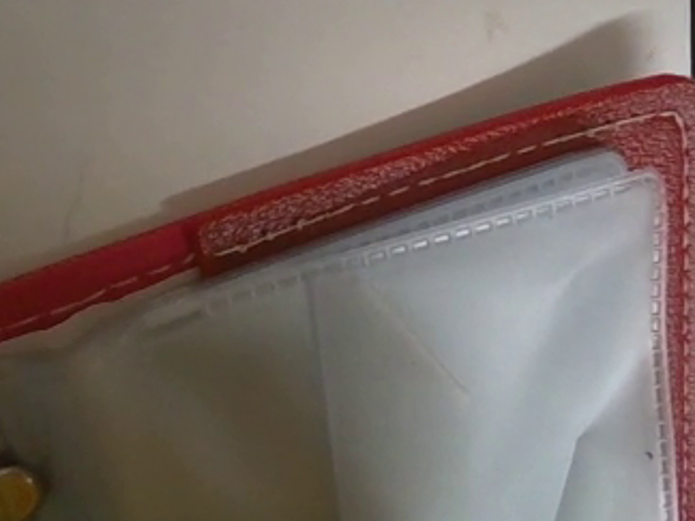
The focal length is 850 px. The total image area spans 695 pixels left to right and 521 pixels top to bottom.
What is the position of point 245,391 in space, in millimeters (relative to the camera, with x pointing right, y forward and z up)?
(-10, 81, -12)

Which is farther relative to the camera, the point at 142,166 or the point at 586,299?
the point at 586,299

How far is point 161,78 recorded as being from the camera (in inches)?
2.79

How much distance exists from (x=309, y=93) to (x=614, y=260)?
43 mm

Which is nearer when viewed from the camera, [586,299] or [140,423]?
[140,423]

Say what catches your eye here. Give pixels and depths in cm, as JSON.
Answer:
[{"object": "card holder", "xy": [496, 324], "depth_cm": 9.2}]

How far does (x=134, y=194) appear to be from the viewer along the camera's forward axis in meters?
0.07

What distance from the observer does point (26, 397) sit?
7.0 centimetres

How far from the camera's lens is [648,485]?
0.12 m

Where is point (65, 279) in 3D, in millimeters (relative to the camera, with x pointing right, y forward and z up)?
(-23, 70, -2)

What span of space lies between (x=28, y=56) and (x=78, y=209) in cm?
1.3

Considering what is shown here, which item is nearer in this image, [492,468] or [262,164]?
[262,164]

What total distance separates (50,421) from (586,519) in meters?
0.07

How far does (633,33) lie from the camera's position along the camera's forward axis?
97 mm

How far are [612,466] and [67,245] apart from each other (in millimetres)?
75

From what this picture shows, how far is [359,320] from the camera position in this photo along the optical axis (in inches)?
3.32

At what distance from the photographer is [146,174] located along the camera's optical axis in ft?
0.24

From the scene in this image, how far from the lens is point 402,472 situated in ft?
0.30
